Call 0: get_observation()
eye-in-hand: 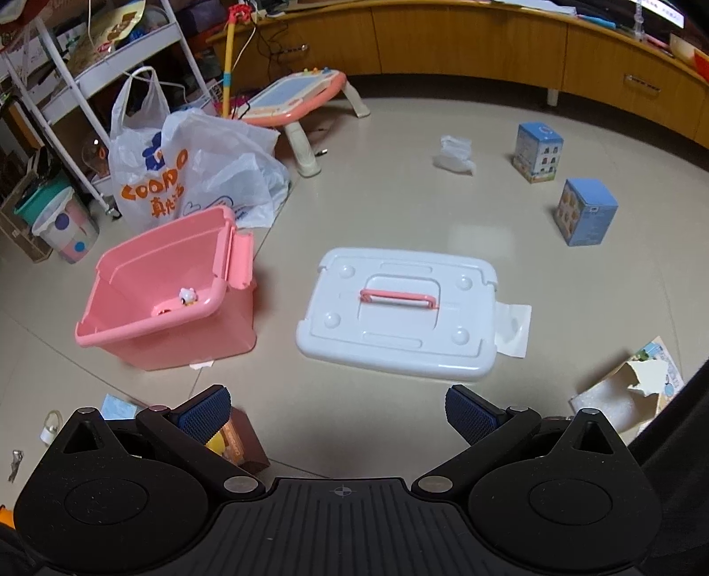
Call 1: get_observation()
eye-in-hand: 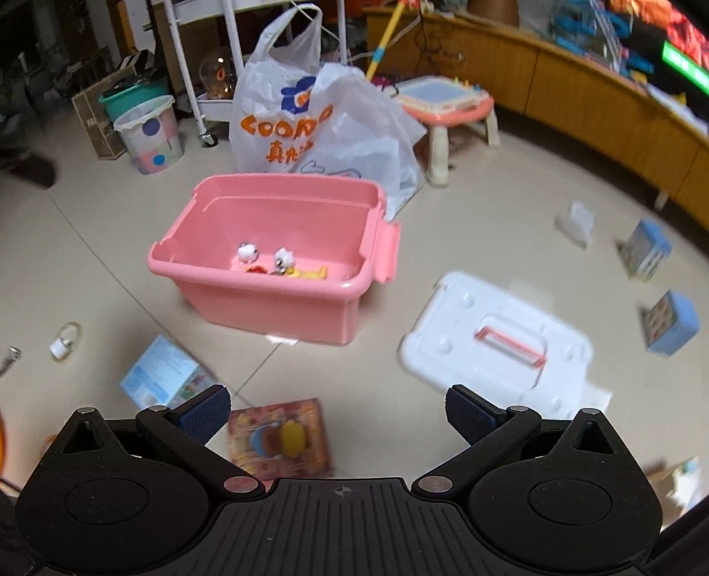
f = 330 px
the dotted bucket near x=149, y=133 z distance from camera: 27.1 inches.
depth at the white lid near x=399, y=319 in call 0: 18.0 inches.
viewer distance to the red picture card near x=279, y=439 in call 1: 13.4 inches.
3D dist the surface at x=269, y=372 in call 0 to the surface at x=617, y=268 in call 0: 24.8 inches.
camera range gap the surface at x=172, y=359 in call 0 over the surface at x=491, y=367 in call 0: 3.5 inches.
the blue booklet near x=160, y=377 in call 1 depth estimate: 14.5 inches.
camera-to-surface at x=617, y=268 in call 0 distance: 17.2 inches.
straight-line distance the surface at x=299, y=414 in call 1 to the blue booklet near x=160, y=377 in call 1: 7.3 inches.
